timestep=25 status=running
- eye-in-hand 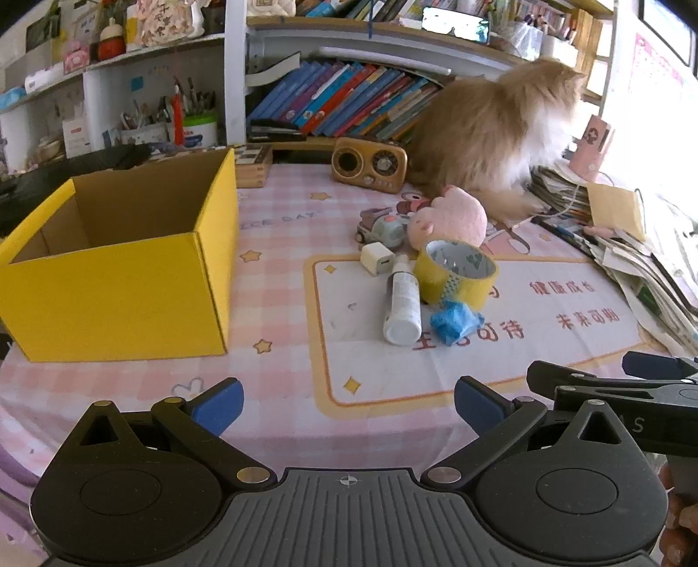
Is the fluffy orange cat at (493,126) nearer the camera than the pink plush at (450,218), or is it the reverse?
the pink plush
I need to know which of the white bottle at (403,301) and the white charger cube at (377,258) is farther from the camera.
the white charger cube
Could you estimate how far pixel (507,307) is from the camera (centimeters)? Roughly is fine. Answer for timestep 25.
34 centimetres
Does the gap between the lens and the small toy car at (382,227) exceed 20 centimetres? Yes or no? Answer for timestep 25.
yes
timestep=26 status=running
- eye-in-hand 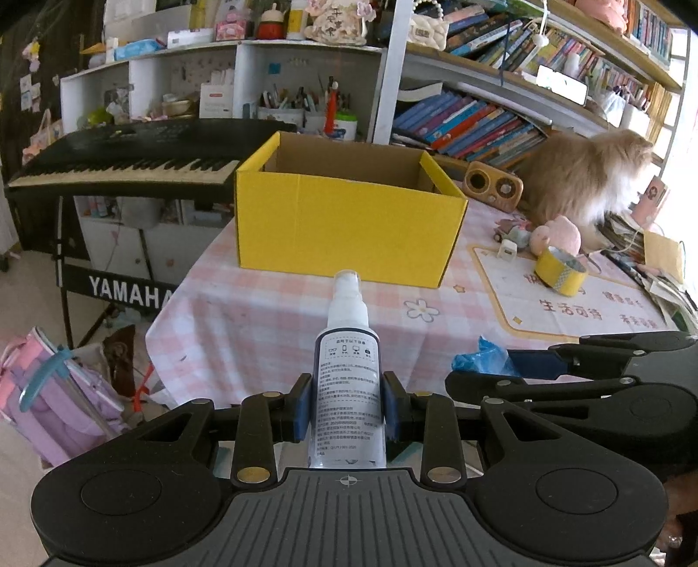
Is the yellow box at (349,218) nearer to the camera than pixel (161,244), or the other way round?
the yellow box at (349,218)
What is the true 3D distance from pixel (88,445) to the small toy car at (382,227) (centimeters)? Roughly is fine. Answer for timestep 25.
36 centimetres
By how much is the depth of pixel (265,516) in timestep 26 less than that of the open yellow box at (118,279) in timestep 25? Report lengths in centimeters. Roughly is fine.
14 centimetres
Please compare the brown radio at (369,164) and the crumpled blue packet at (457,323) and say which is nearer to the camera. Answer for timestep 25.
the crumpled blue packet
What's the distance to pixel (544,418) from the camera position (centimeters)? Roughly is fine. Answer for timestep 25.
8 centimetres
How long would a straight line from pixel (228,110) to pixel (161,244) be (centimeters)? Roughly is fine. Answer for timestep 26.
56 centimetres
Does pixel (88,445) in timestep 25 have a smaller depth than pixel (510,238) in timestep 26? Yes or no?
yes
